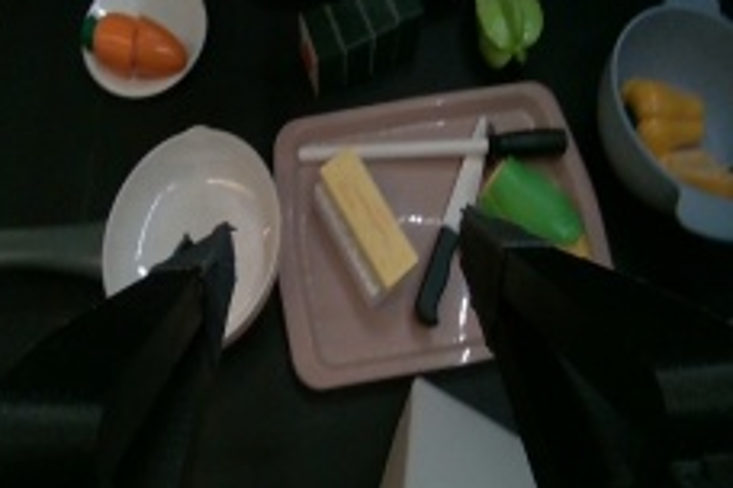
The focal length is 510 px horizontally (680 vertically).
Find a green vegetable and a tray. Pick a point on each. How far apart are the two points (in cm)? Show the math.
Green vegetable: pixel (509, 14), depth ≈ 39.4 cm
Tray: pixel (335, 335), depth ≈ 33.2 cm
Gap across the image ≈ 22.2 cm
Depth gap = 39.4 − 33.2 = 6.2 cm
Straight-line distance = √(gap across the image² + depth gap²) = √(22.2² + 6.2²) = 23.0 cm
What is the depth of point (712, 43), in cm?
36.6
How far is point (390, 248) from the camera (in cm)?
32.3
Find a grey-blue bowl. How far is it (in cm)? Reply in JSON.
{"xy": [686, 43], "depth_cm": 37.3}
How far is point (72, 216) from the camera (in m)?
0.36
